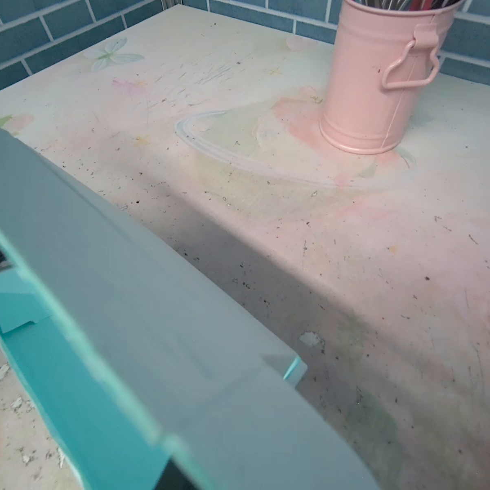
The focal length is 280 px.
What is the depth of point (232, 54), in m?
0.45
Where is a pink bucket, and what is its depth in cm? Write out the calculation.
Pixel: (388, 43)
Edge pixels: (332, 62), (431, 81)
Size in the image = sqrt((431 - 332)^2 + (81 - 62)^2) = 101 px
Real size: about 8.7 cm
Distance = focal length * real size / size in the image = 280 * 8.7 / 101 = 24.1 cm
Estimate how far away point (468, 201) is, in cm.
25.9
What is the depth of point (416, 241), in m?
0.24
